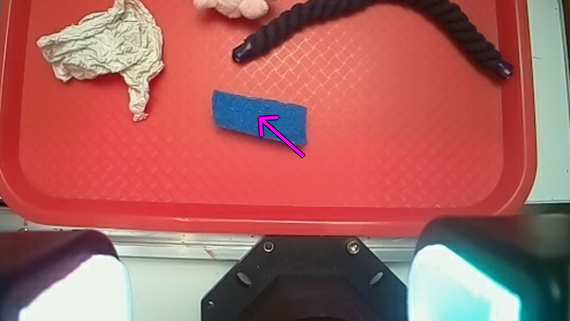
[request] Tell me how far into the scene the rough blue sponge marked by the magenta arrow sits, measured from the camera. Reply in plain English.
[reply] That's 0.270 m.
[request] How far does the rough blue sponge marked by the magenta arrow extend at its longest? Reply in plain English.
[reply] I'd put the rough blue sponge marked by the magenta arrow at 0.067 m.
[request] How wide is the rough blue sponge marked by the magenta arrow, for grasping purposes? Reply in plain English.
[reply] Probably around 0.028 m.
